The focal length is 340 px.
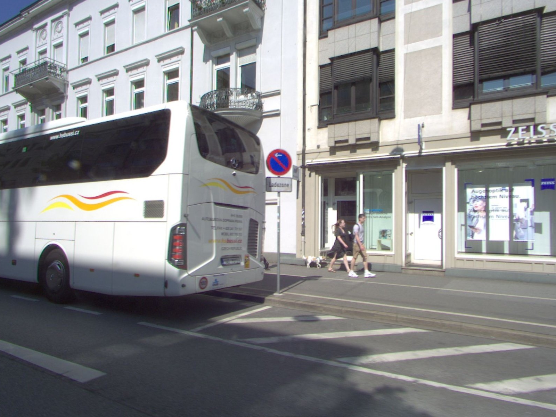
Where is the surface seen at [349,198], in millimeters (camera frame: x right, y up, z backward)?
(2737, 374, -12973)

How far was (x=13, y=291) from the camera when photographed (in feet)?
25.5

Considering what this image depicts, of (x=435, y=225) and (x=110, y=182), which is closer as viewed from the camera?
(x=110, y=182)

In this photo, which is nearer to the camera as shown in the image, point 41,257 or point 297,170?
point 41,257

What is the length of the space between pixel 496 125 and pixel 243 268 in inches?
325

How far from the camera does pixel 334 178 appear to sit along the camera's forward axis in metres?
13.3

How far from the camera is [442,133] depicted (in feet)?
34.4

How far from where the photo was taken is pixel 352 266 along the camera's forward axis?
1003 cm

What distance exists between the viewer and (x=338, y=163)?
11.8m

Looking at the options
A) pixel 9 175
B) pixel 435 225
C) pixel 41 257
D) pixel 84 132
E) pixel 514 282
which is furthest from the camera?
pixel 435 225

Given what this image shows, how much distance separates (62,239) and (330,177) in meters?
9.19

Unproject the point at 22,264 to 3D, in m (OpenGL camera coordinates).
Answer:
(-5.31, -1.12, -7.19)

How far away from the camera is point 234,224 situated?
245 inches

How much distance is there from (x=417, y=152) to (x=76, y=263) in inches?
374

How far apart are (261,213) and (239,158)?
1.17 meters

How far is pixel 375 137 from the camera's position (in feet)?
36.8

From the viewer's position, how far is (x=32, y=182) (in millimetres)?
7233

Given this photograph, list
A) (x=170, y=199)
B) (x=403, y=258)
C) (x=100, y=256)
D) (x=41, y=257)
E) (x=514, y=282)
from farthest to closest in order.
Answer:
1. (x=403, y=258)
2. (x=514, y=282)
3. (x=41, y=257)
4. (x=100, y=256)
5. (x=170, y=199)

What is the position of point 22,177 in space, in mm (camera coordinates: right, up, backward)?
(-5495, 647, -7481)

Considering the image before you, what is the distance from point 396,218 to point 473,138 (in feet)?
10.4

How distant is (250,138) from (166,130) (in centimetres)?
189

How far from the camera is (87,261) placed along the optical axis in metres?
6.12

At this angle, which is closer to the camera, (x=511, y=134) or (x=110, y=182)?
(x=110, y=182)
